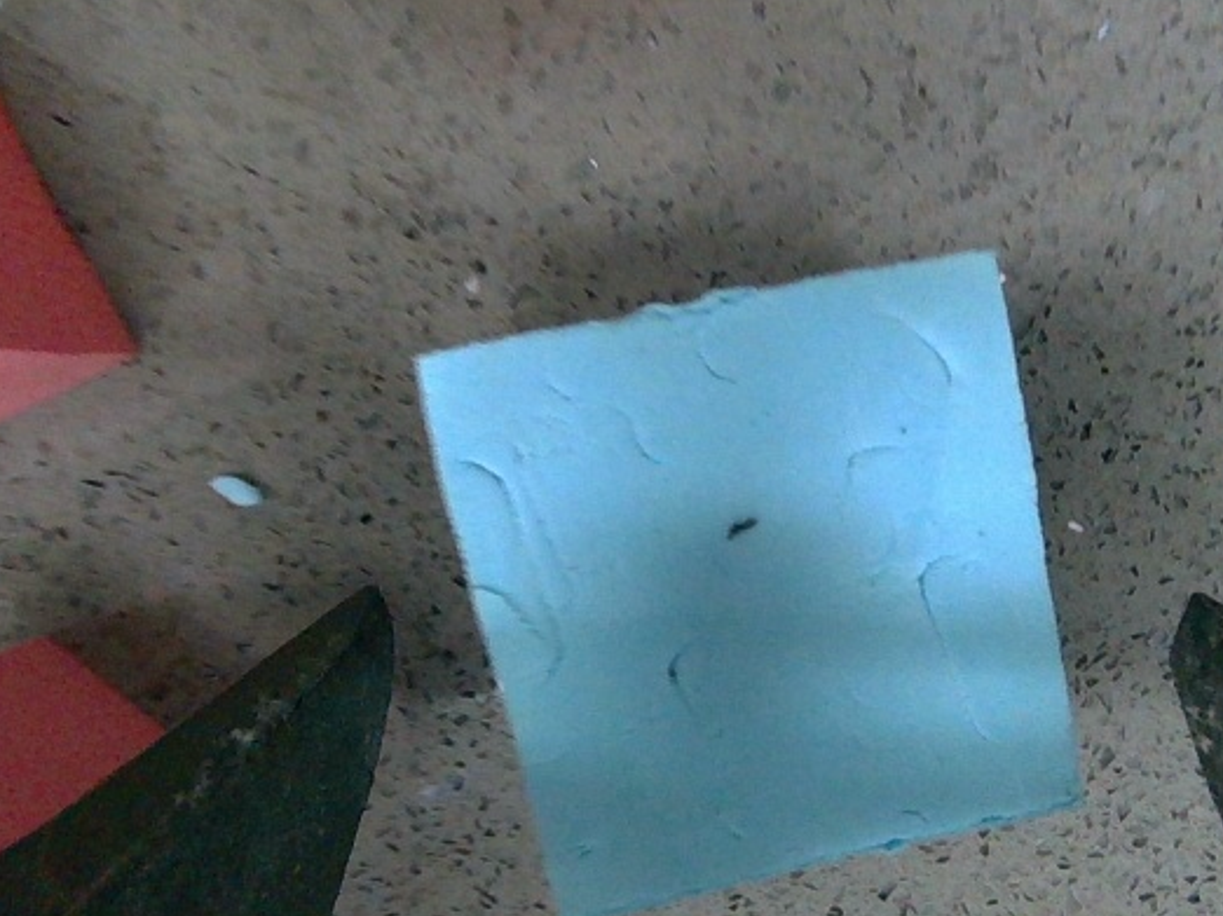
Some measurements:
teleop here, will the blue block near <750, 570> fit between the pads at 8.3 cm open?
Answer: yes
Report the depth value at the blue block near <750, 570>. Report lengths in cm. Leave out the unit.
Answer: 9.2
